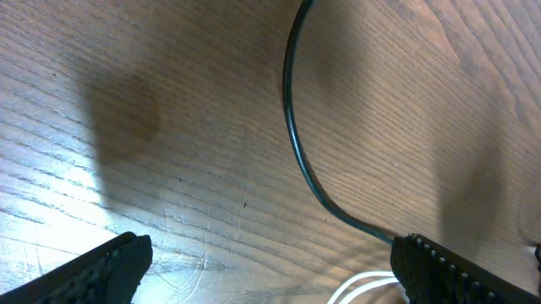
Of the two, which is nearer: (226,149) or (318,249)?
(226,149)

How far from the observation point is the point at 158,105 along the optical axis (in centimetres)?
13.0

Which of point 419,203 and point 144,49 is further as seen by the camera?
point 419,203

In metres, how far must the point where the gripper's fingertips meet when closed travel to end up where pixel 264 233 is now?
0.073

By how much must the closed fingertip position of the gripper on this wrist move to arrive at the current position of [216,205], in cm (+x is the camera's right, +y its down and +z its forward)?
(-3.0, -0.5, 5.6)

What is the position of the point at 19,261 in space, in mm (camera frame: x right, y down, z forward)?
(-115, 49, 123)

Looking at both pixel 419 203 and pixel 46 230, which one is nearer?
pixel 46 230

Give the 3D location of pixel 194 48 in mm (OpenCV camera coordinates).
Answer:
(-37, -50, 130)

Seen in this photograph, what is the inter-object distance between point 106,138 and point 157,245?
61 mm

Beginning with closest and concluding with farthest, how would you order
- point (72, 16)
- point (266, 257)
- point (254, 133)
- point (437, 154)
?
point (72, 16), point (254, 133), point (266, 257), point (437, 154)

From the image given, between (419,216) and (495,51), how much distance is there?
0.450 ft

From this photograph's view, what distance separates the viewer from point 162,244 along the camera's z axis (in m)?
0.145

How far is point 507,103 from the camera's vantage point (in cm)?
22.3

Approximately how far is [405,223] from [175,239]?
0.547 ft

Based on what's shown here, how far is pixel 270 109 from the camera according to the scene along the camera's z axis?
0.150 m

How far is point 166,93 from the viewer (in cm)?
13.0

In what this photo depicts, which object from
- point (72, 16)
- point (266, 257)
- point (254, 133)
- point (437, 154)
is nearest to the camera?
point (72, 16)

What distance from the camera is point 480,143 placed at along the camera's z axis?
0.221 metres

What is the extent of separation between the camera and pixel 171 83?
13.0 centimetres

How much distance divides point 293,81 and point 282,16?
0.110ft

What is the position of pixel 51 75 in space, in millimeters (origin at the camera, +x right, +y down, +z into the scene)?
(-92, -32, 113)

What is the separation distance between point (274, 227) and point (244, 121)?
6.8cm

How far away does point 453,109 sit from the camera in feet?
0.662

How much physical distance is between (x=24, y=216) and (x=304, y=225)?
14.3 cm

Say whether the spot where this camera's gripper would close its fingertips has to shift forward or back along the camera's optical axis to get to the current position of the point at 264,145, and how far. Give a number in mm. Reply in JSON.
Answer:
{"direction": "forward", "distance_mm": 58}

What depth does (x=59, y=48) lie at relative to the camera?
11.1cm

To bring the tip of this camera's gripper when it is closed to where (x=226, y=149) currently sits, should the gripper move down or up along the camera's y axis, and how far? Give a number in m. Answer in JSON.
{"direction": "up", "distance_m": 0.036}
